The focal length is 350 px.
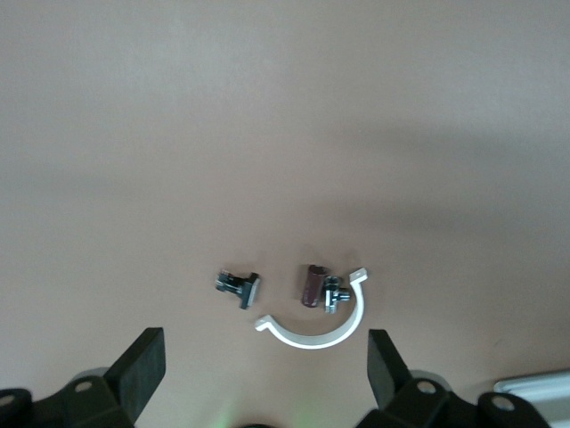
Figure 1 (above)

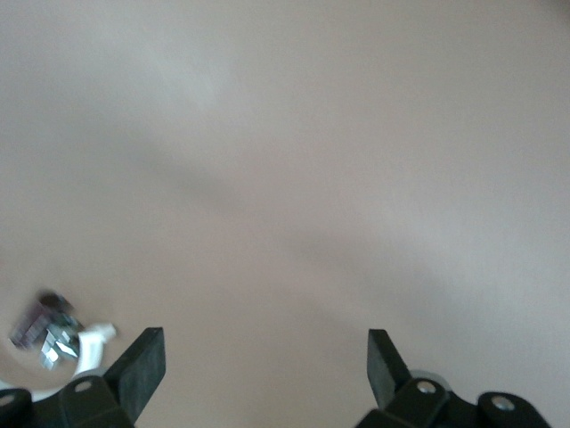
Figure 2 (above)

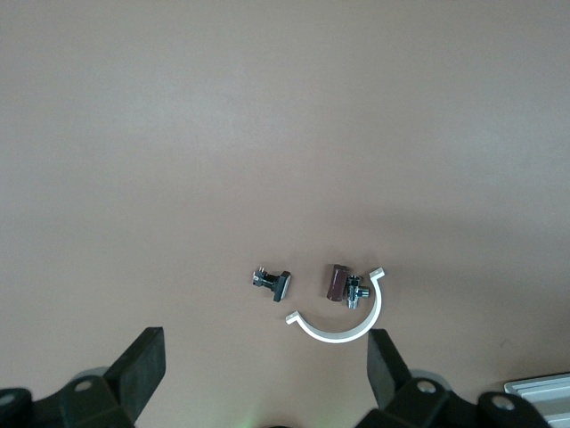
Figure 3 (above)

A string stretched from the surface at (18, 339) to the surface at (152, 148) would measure 48.9 centimeters.
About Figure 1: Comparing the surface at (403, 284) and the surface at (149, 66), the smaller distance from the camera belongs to the surface at (149, 66).
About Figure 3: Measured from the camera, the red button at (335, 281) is 61.6 centimeters away.
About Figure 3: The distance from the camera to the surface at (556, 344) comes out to 63.1 centimeters.
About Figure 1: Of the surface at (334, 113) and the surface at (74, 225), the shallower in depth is the surface at (334, 113).
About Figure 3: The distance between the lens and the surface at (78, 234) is 65.3 centimeters.
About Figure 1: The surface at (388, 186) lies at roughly 49.7 centimeters from the camera.
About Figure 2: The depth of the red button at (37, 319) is 38.0 centimeters.
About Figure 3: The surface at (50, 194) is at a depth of 64.3 centimeters.
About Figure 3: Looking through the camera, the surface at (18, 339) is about 69.8 centimeters away.
